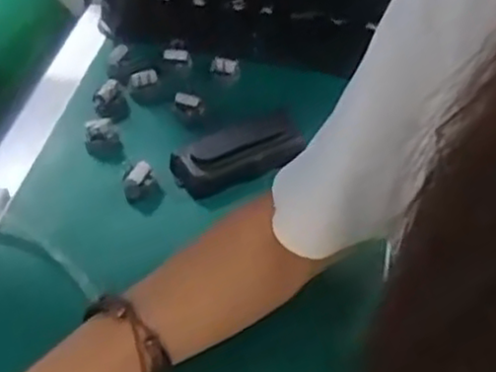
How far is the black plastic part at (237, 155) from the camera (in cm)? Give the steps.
Edge pixels: (175, 179), (297, 129)
Actual size ~ 10.9 cm
Size in the image = sqrt((297 - 175)**2 + (179 - 129)**2) = 132 px
Focal length ~ 730 px
Depth = focal length * actual size / size in the image = 730 * 10.9 / 132 = 60.3 cm
